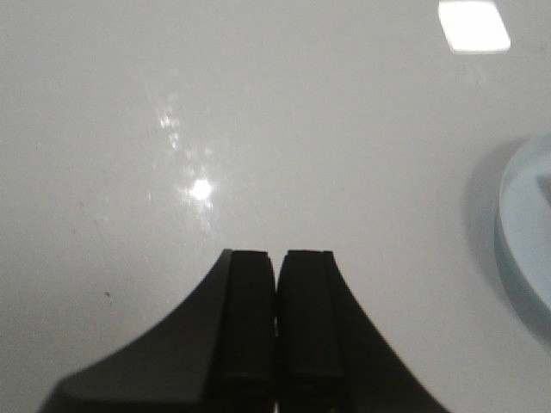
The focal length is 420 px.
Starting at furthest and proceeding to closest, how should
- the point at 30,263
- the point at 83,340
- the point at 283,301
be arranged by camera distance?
the point at 30,263 → the point at 83,340 → the point at 283,301

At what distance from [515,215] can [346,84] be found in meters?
0.178

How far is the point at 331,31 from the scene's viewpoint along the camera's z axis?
1.393 ft

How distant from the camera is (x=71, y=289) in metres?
0.281

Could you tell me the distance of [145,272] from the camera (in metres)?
0.290

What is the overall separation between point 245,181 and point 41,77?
0.682 feet

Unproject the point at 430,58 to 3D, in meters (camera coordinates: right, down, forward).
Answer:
(0.150, -0.126, 0.414)

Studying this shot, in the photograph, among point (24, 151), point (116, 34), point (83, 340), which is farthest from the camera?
point (116, 34)

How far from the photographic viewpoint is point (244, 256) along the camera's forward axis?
0.109 meters

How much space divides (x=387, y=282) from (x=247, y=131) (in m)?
0.165

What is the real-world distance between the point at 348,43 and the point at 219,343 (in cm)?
39.0

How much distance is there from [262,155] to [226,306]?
261 mm

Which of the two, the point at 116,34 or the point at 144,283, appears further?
the point at 116,34

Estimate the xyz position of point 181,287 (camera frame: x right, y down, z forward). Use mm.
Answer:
(-64, 68, 286)

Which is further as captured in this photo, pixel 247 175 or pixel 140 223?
pixel 247 175

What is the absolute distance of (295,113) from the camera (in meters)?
0.370

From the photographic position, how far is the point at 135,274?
11.35 inches

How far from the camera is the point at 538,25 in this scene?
44.6 cm

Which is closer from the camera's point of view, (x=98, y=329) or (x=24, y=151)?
(x=98, y=329)

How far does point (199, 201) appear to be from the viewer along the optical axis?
32.0 cm

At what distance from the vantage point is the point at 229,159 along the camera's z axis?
13.42 inches

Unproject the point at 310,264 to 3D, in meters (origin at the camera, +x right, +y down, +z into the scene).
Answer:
(0.009, 0.019, 0.106)
